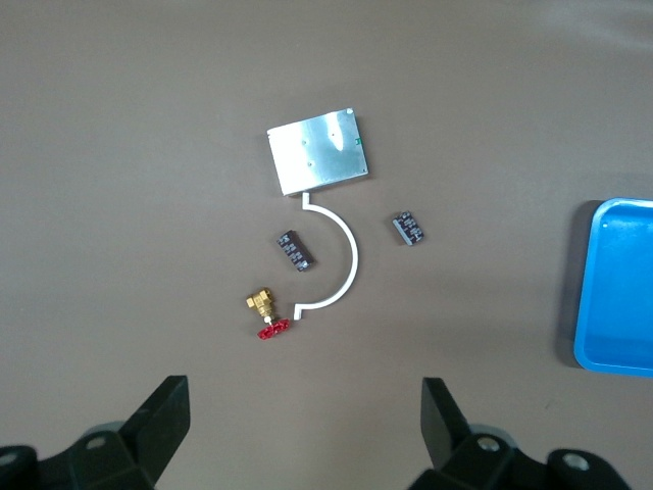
distance camera to the point at (26, 164) ... 64cm
the point at (227, 155) → the point at (26, 164) length ... 33cm
range to the point at (86, 53) ... 62cm
measured distance the point at (391, 192) to the point at (111, 343) ... 52cm
the point at (373, 403) camera depth ... 64cm
camera depth of the point at (227, 155) ... 62cm
